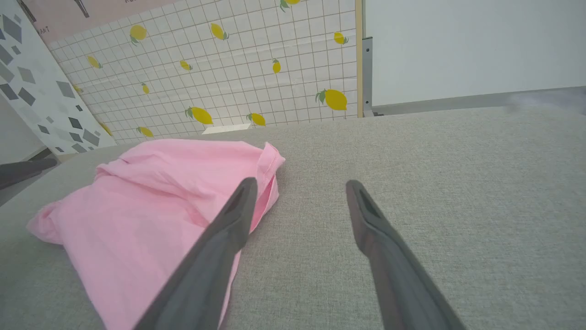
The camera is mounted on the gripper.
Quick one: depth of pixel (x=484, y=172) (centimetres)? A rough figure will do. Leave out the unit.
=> 24
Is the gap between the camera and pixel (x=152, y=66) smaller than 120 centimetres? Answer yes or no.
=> Yes.
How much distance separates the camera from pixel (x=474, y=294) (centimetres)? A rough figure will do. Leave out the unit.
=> 15
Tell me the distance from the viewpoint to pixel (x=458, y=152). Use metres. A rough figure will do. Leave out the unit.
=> 0.27
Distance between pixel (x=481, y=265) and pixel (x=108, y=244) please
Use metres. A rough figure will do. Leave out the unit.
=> 0.32
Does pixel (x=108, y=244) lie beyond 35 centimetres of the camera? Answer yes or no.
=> No.
